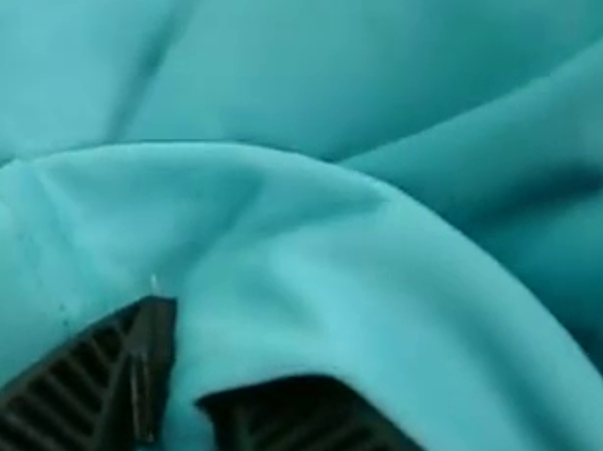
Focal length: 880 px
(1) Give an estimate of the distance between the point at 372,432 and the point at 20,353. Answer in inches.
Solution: ~2.1 in
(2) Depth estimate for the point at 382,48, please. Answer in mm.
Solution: ~129 mm
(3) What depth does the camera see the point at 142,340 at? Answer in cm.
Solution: ~11.6 cm
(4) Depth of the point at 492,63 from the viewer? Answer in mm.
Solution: ~129 mm
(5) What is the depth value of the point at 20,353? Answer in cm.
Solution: ~12.3 cm
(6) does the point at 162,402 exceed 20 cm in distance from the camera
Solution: No
